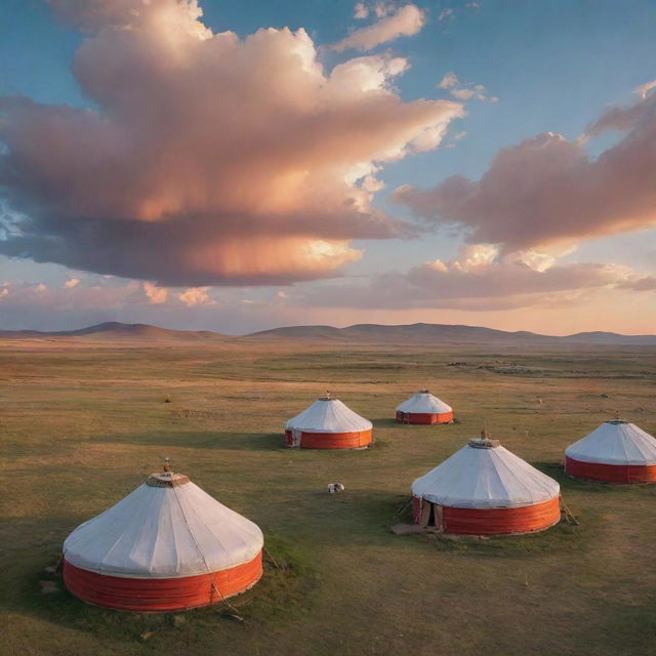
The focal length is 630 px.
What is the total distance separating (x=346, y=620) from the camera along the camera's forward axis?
14461mm

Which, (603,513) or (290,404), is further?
(290,404)

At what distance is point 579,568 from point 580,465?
36.5ft

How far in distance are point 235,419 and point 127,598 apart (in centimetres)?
3035

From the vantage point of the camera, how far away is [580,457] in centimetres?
2784

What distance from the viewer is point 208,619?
1438 centimetres

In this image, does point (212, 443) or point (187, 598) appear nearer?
point (187, 598)

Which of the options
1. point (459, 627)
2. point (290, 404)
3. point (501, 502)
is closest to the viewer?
point (459, 627)

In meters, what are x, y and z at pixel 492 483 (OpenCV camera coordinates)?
(5.42, 5.11, 20.66)

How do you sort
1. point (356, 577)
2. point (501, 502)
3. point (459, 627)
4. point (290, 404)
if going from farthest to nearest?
point (290, 404) → point (501, 502) → point (356, 577) → point (459, 627)

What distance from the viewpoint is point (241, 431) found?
133 ft

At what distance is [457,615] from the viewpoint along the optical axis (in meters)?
14.7

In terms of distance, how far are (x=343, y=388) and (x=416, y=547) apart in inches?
2045

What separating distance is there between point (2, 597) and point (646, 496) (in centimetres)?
2291

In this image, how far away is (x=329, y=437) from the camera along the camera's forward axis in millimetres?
34656

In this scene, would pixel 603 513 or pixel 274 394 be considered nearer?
pixel 603 513

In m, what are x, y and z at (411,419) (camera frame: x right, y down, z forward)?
(5.89, 6.47, 44.22)

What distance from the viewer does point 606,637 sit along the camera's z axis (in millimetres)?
13680

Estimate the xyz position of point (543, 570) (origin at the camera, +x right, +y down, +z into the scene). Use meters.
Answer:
(6.00, 6.75, 17.45)

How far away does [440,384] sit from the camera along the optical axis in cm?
7675

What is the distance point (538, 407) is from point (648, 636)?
3981 centimetres

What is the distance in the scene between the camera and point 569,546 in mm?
19297

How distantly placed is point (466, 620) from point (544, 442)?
79.2 ft
